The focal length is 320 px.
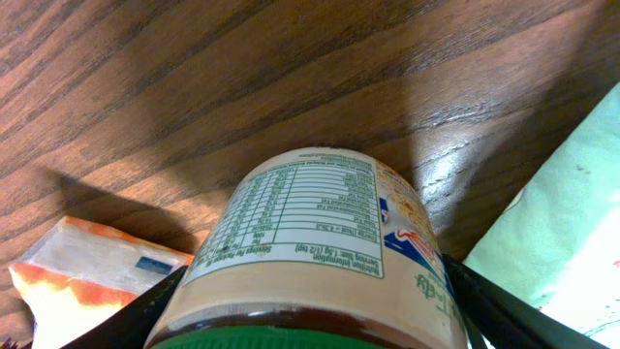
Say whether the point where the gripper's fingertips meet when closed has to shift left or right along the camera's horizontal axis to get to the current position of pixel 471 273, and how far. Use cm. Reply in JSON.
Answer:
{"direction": "right", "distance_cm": 4.3}

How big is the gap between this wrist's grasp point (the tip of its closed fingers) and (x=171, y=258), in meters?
0.06

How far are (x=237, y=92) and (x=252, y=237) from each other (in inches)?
1.82

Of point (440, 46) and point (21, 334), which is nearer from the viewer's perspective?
point (440, 46)

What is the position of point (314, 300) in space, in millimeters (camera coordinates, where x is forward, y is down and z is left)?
(53, 22, -1)

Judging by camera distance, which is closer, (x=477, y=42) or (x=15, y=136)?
(x=477, y=42)

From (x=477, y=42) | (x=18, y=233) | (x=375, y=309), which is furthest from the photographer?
(x=18, y=233)

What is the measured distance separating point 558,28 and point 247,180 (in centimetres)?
8.9

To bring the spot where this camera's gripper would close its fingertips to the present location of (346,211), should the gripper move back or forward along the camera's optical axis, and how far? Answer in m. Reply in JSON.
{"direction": "back", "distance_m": 0.025}

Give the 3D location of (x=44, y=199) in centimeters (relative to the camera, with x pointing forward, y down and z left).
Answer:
(12.2, 1.0, 10.3)

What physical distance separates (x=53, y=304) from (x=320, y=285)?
0.10 m

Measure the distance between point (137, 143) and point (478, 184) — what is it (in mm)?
112

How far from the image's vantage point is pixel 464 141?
0.09 metres

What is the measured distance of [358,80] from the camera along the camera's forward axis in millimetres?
87

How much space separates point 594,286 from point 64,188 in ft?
0.55

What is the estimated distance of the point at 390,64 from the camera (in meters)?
0.08

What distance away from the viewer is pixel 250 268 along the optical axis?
0.06 m

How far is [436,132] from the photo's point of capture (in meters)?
0.09

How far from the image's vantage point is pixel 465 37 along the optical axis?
7.8cm

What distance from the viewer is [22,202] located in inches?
4.87

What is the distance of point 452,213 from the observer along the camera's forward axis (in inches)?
4.10

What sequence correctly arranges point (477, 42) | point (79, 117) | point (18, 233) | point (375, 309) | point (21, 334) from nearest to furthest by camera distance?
point (375, 309) → point (477, 42) → point (79, 117) → point (18, 233) → point (21, 334)

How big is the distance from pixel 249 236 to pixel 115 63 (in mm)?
68

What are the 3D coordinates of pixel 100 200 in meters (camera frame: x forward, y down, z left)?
(0.119, 0.010, 0.079)

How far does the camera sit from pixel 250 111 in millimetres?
95

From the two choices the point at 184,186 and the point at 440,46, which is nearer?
the point at 440,46

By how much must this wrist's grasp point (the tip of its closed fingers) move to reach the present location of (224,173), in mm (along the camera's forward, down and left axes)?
(12, -35, 28)
